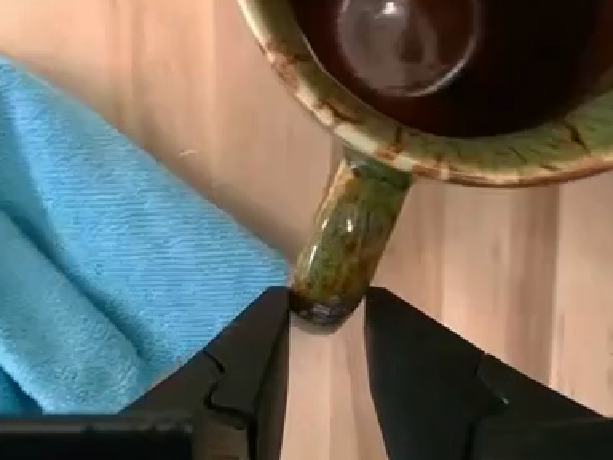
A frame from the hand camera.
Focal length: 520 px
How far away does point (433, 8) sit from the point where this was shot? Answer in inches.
around 6.9 inches
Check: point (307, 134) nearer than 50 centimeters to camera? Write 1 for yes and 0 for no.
1
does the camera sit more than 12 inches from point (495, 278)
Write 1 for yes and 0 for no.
0
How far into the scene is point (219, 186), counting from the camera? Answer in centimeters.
around 20.3 centimeters
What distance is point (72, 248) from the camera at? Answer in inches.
around 7.3 inches
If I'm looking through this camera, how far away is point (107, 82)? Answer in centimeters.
around 19.6 centimeters
